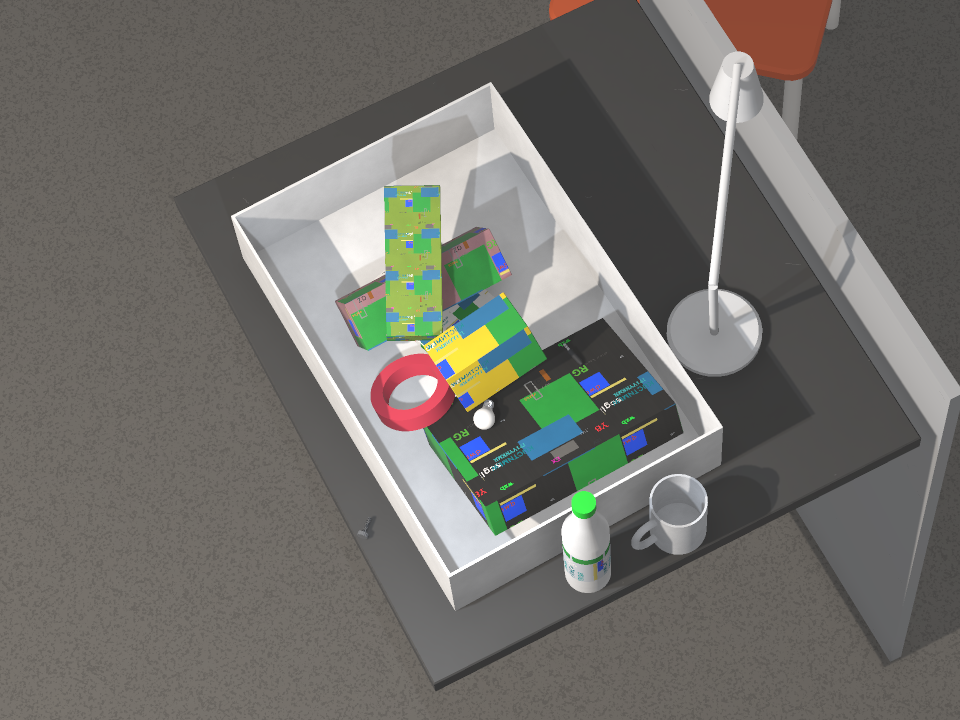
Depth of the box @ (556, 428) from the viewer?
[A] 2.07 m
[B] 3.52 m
[B]
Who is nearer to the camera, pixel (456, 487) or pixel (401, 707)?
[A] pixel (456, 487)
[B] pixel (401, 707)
[A]
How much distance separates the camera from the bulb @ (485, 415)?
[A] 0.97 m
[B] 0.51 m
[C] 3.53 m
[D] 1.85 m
[C]
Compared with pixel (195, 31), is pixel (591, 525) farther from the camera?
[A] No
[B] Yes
[A]
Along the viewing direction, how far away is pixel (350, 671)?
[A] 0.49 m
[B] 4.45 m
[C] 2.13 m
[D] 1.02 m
[B]
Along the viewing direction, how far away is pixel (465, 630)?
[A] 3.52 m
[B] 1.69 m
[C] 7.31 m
[A]
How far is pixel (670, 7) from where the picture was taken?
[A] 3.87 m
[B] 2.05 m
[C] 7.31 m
[A]
